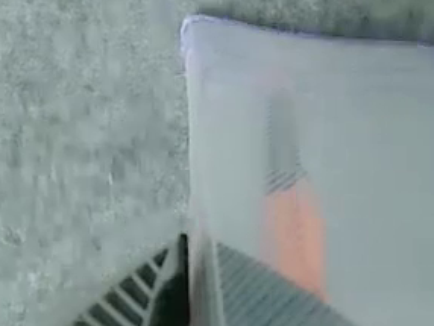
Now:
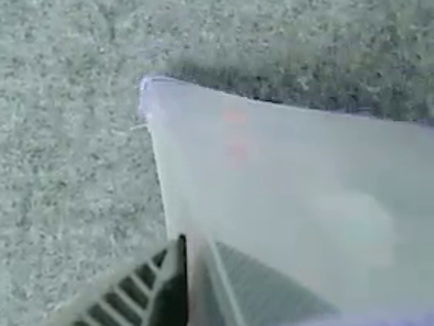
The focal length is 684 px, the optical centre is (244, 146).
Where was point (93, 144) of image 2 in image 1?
[87, 75]
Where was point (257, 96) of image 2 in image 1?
[263, 20]
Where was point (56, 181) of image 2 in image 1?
[49, 116]
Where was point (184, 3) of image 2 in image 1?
out of view
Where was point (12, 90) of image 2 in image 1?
out of view
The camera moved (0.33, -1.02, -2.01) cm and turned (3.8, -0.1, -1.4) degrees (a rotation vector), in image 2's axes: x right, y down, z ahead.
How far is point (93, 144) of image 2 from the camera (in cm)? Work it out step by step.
In image 1: (87, 75)
Lens distortion: small
Without the rotation = (87, 75) rotated by (-3.8, 0.1, 1.4) degrees = (90, 117)
Shift in y = 117 − 144 = -27 px
Pixels from centre = 117 − 146 = -29 px
Depth = (focal length × move down − pixels from centre × move ahead) / shift = (684 × (-1.02) − (-29) × (-2.01)) / (-27) = (-697.68 − 58.29) / (-27) = -755.97 / (-27) = 28.0 cm
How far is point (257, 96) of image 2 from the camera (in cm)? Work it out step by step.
In image 1: (263, 20)
Lens distortion: small
Without the rotation = (263, 20) rotated by (-3.8, 0.1, 1.4) degrees = (266, 67)
Shift in y = 67 − 96 = -29 px
Pixels from centre = 67 − 146 = -79 px
Depth = (focal length × move down − pixels from centre × move ahead) / shift = (684 × (-1.02) − (-79) × (-2.01)) / (-29) = (-697.68 − 158.79) / (-29) = -856.47 / (-29) = 29.5 cm
